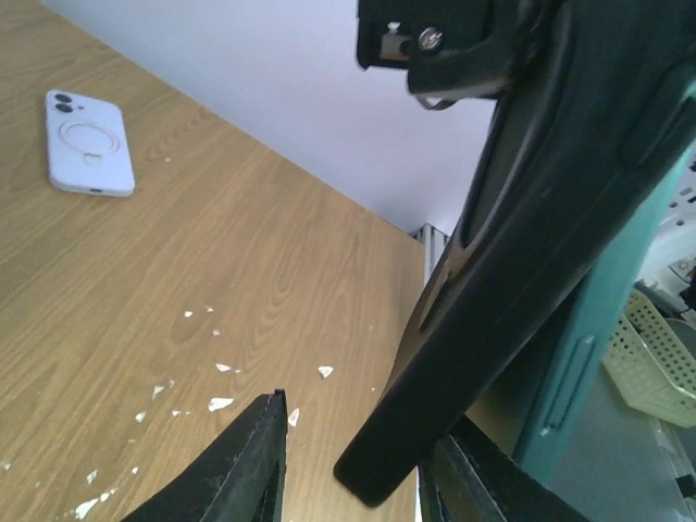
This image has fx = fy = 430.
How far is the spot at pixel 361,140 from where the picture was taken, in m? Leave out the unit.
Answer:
0.702
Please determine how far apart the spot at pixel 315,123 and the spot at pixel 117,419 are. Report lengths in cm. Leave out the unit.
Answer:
52.7
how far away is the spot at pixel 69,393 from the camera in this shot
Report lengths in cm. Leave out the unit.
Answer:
30.7
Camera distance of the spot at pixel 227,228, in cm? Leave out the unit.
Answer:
50.5
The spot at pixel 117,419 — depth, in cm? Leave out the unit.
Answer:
31.4
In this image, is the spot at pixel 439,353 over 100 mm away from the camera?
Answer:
No
